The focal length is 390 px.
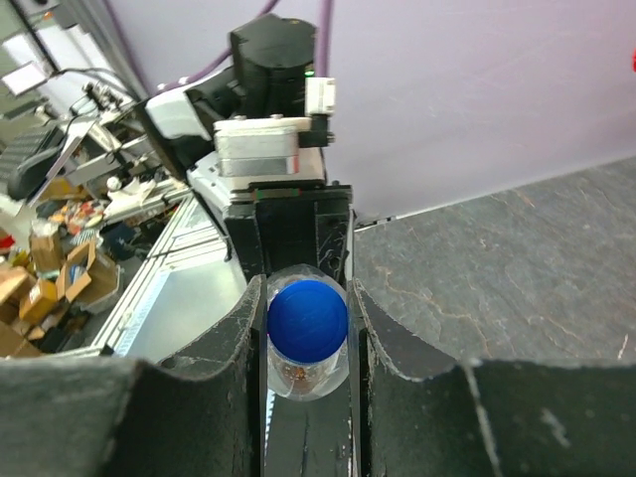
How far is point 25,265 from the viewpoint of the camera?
2.845 m

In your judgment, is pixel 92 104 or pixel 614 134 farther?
pixel 92 104

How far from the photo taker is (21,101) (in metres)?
3.645

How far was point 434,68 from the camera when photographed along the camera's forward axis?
677mm

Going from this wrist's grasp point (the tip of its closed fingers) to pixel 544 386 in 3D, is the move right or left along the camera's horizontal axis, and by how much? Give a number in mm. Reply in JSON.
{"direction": "right", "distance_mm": 22}

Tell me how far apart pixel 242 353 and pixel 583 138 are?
857 millimetres

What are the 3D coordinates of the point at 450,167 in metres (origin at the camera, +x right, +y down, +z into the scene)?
(0.272, -0.147, 0.787)

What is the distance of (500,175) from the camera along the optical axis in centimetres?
78.7

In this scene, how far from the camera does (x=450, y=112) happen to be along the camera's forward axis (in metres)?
0.722

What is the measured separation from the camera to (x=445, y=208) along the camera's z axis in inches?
29.60

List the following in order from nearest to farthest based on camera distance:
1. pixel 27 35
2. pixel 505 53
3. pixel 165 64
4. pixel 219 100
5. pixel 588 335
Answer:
pixel 219 100, pixel 588 335, pixel 27 35, pixel 505 53, pixel 165 64

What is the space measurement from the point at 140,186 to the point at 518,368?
59.74 inches

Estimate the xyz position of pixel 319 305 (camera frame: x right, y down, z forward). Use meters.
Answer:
(0.001, 0.019, 0.113)

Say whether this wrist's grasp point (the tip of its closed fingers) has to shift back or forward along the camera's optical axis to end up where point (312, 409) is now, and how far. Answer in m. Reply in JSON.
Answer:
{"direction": "back", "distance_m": 0.051}

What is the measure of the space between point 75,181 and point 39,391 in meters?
0.906

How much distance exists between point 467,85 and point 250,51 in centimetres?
56.1

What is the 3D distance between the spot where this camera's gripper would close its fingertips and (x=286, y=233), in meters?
0.115

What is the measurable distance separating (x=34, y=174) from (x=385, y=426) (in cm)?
71.3

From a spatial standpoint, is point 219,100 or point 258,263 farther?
point 219,100

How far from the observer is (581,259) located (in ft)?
1.793

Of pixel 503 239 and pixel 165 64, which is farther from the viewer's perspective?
pixel 165 64

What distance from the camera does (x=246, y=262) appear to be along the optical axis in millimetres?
265

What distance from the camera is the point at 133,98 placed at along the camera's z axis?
0.719m

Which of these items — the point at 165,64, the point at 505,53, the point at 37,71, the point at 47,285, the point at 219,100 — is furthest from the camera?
the point at 37,71

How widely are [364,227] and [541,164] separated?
37.0 cm

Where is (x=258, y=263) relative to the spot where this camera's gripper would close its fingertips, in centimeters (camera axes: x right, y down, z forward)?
(-3.7, -0.1, 11.7)

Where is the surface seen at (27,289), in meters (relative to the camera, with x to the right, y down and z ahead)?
(-1.777, 0.306, 2.369)
